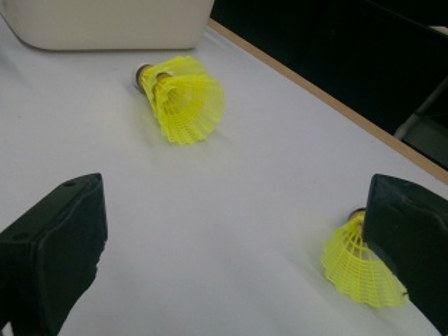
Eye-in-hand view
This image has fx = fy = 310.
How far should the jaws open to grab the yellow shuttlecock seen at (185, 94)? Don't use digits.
six centimetres

